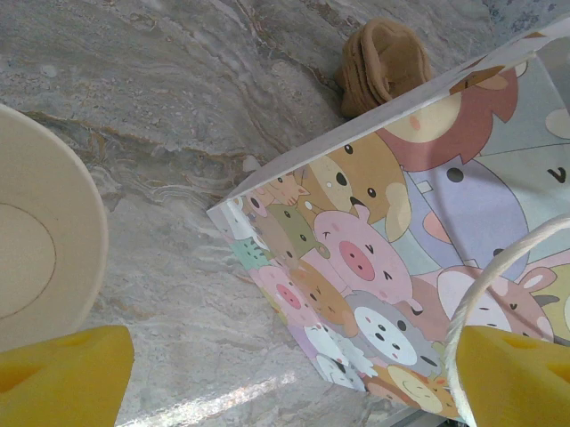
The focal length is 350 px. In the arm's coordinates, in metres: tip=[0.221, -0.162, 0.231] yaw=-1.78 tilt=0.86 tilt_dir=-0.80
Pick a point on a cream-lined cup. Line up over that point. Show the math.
Cream-lined cup: at (36, 240)
Spot straight below the gripper: (143, 312)
Error right in the picture ~ -0.071 m
Error up in the picture ~ 0.041 m
Picture right, in the arm's axes = (cos(yaw), sin(yaw)) = (cos(-1.78), sin(-1.78)) = (-0.208, -0.978)
Picture up, in the arm's axes = (-sin(yaw), cos(yaw)) = (0.978, -0.208)
Move = error right * picture right + error up * picture up = -0.071 * (-0.208, -0.978) + 0.041 * (0.978, -0.208) = (0.055, 0.061) m
New position = tip + move = (0.221, -0.162) + (0.055, 0.061) = (0.276, -0.101) m
Distance to move = sqrt(0.055**2 + 0.061**2) = 0.082 m
Lined up already (within 0.02 m)? 0.082 >= 0.02, so no
